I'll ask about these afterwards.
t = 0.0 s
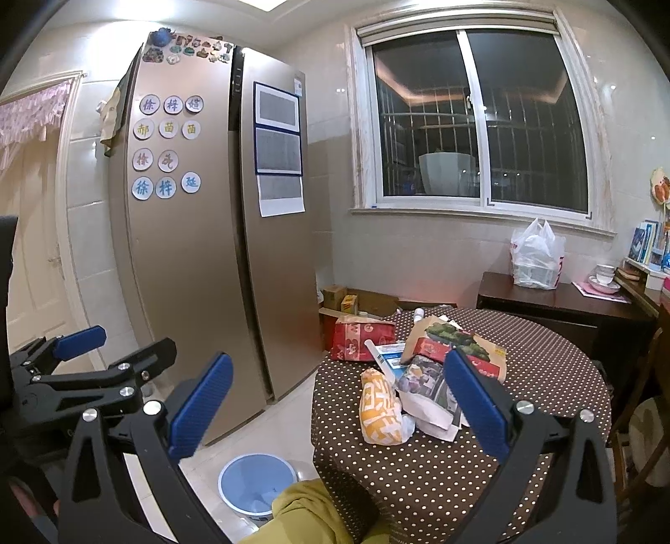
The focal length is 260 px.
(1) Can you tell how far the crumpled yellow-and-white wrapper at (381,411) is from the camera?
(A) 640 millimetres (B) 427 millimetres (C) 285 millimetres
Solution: C
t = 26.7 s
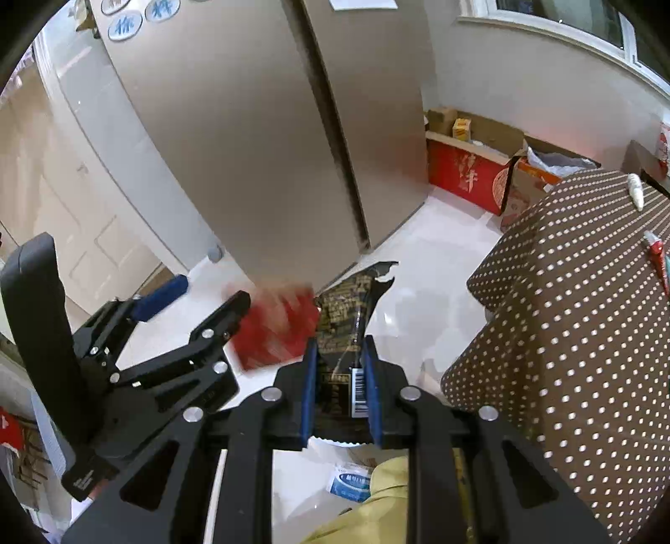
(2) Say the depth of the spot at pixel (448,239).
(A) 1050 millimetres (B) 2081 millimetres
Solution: A
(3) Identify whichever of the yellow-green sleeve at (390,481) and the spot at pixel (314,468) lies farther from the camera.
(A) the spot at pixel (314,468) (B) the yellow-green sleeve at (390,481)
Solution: A
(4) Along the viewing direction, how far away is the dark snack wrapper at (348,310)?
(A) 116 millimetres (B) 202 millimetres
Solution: A
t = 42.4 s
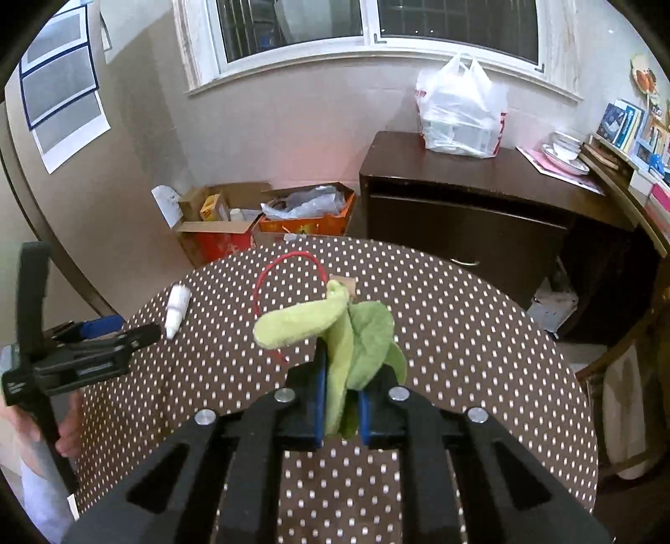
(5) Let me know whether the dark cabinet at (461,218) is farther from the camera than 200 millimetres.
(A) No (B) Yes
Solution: B
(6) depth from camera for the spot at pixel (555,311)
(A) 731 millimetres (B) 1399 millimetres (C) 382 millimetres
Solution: A
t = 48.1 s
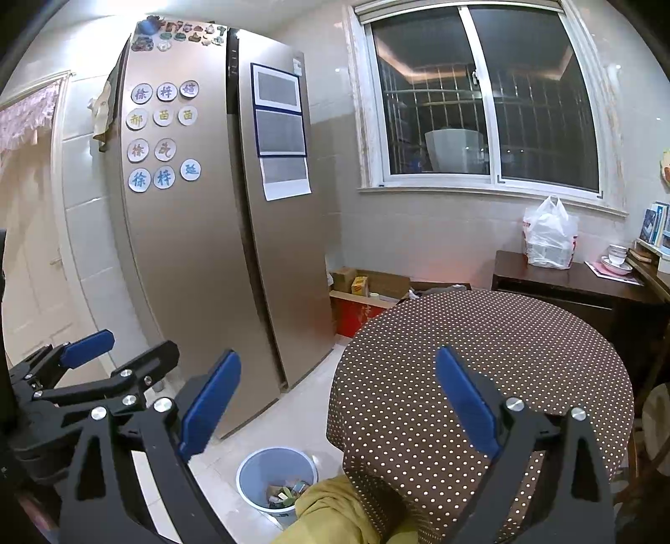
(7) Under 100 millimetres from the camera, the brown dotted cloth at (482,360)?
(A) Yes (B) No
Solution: B
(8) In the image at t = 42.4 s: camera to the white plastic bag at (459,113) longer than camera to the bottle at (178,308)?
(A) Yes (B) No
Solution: A
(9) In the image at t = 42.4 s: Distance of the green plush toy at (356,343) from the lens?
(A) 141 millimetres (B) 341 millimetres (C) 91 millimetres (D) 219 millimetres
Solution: C
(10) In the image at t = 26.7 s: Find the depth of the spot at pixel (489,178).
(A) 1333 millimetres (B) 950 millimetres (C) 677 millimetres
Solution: B
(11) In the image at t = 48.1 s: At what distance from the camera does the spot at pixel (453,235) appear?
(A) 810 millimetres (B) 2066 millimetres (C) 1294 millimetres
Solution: C
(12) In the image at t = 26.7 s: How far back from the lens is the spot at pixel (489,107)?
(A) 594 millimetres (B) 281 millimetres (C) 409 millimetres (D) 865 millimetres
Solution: D
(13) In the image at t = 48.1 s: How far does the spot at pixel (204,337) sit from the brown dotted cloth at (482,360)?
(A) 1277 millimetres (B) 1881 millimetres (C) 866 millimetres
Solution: C
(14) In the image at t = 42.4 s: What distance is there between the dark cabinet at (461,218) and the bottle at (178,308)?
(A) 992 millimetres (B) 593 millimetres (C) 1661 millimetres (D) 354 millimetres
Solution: B
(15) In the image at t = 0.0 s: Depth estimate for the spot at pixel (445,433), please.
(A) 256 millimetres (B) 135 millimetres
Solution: A
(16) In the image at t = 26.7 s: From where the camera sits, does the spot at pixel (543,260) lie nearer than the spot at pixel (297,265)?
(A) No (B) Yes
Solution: B
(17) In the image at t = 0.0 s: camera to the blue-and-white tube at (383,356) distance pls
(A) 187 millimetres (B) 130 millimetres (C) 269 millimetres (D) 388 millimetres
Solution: D
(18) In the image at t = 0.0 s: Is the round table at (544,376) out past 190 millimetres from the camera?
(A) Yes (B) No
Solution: A
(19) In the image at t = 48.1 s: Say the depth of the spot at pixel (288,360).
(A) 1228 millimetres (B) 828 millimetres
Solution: A
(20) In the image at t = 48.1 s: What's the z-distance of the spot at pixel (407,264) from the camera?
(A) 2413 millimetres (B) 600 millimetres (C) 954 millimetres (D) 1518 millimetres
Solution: D
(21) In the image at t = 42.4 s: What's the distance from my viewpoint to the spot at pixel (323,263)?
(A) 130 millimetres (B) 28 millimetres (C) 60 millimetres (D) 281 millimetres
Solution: D
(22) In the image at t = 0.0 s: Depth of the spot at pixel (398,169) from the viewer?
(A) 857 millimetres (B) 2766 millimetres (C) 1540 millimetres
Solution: C
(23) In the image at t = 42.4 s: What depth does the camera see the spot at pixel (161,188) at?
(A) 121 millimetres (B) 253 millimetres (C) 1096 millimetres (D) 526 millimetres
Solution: C
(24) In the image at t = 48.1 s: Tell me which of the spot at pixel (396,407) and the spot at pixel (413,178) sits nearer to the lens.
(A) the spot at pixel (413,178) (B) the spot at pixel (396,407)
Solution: B
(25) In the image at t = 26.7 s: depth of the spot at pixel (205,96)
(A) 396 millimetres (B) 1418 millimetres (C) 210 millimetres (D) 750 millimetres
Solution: A
